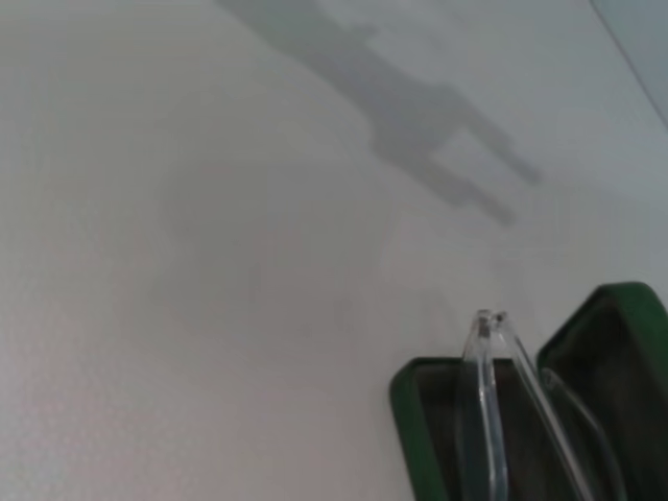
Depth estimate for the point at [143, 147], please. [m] 0.268 m
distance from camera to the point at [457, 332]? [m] 0.285 m
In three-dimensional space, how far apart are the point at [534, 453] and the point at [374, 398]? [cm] 6.4 cm
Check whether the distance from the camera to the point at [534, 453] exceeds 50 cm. No
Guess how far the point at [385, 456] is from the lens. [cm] 23.4 cm
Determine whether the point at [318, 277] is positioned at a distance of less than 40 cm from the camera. Yes
